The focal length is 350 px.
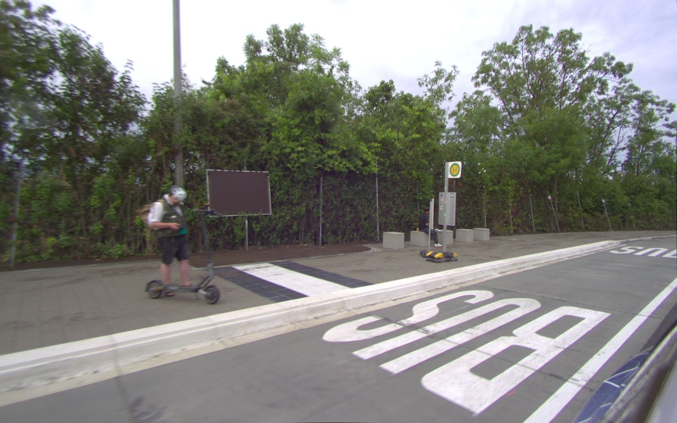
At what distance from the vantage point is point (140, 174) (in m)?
10.4

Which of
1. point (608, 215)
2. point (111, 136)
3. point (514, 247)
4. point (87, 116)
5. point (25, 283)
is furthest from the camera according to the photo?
point (608, 215)

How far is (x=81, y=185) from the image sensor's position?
32.6 feet

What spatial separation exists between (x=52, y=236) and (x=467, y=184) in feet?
51.6

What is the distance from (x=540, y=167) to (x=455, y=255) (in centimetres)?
1527

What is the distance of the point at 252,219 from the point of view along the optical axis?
10279 millimetres

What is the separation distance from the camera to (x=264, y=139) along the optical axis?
10.9 m

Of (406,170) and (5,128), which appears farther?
(406,170)

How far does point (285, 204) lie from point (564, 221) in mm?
20586

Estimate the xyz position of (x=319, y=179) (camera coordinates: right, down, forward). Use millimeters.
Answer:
(-470, -915, 11854)

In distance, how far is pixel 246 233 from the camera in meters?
10.0

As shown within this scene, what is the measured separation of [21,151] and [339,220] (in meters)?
8.57

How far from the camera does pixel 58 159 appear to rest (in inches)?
386

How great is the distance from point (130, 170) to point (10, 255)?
3185 millimetres

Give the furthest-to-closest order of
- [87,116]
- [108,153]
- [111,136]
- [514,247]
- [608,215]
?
[608,215] > [514,247] > [108,153] > [111,136] > [87,116]

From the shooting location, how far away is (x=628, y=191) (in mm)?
25821

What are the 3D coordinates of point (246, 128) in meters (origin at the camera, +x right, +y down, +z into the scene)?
(-2.68, -2.33, 10.77)

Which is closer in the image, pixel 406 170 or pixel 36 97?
pixel 36 97

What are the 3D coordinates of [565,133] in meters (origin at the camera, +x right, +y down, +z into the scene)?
(13.78, -4.26, 20.84)

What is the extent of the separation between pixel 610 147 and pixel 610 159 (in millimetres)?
1073

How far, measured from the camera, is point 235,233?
9.91 meters

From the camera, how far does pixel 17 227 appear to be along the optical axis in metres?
7.17

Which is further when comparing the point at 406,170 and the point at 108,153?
the point at 406,170
